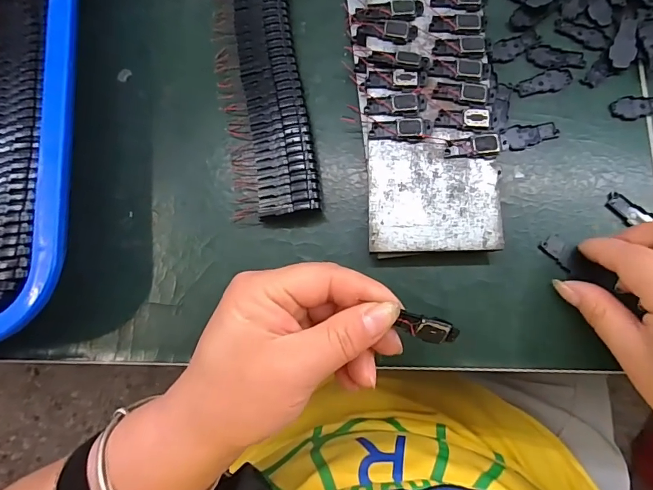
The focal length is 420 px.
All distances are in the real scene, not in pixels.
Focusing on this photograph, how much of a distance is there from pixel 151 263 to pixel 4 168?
0.098 meters

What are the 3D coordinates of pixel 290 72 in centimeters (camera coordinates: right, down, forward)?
(-2.3, -11.5, 27.8)

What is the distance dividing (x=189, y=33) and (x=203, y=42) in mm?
14

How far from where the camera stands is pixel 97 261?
0.939ft

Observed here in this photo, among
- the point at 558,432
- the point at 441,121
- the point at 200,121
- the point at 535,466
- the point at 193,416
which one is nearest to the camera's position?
the point at 193,416

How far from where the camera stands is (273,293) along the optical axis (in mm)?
197

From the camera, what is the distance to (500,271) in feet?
0.839

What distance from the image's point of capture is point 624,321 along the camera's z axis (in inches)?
8.14

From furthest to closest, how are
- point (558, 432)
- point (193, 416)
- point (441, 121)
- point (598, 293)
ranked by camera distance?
point (558, 432) > point (441, 121) > point (598, 293) > point (193, 416)

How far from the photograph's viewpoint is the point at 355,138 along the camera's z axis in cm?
28.1

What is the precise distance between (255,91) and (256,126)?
0.081 ft

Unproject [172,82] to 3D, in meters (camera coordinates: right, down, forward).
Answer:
(-0.108, -0.116, 0.305)

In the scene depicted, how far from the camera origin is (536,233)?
0.256 meters

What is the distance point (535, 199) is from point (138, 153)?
266 mm

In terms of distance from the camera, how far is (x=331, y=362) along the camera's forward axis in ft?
0.637

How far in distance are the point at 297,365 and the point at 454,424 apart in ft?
0.679

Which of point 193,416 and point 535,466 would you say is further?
point 535,466

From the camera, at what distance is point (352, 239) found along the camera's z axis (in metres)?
0.272

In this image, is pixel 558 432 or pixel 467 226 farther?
pixel 558 432

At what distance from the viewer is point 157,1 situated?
0.318m

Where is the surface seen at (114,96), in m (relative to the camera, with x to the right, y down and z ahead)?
(-0.147, -0.105, 0.308)

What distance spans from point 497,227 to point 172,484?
20.8 cm

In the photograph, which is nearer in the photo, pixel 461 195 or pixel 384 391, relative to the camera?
pixel 461 195
